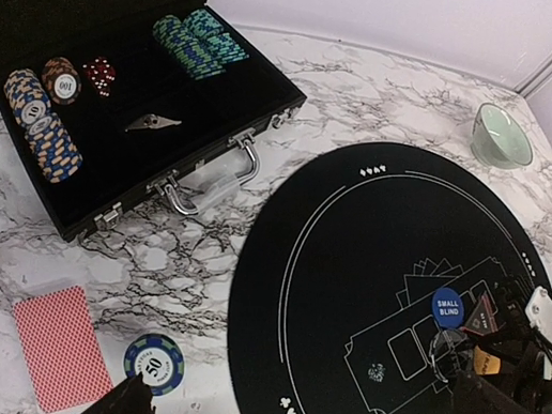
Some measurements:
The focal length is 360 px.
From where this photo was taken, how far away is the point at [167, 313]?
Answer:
28.6 centimeters
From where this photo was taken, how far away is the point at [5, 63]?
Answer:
29.0 centimeters
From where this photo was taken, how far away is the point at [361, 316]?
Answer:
33.2 centimeters
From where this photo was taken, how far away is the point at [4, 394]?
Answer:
21.0 centimeters
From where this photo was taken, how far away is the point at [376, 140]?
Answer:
45.5 centimeters
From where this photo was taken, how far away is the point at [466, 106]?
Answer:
58.3 centimeters
